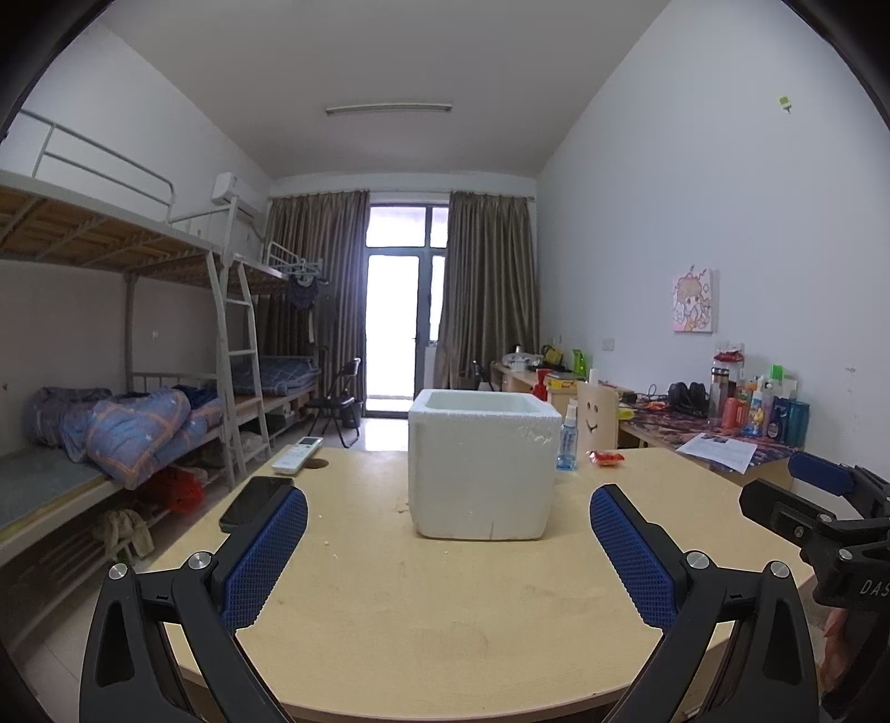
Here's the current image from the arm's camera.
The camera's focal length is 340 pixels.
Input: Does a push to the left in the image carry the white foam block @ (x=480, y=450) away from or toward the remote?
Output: toward
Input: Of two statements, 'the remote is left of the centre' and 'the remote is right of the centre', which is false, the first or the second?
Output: the second
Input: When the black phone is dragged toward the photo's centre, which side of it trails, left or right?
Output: left
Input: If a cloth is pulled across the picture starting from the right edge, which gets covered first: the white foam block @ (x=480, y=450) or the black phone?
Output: the white foam block
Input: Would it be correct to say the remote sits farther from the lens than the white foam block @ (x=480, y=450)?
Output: yes
